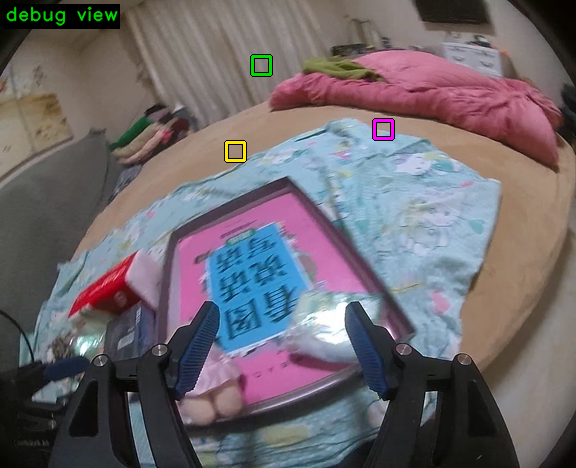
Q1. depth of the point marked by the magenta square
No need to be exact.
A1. About 469 mm.

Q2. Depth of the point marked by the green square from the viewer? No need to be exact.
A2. About 2121 mm.

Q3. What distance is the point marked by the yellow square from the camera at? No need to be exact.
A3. About 682 mm.

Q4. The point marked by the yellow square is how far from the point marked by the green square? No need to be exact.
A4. About 2446 mm.

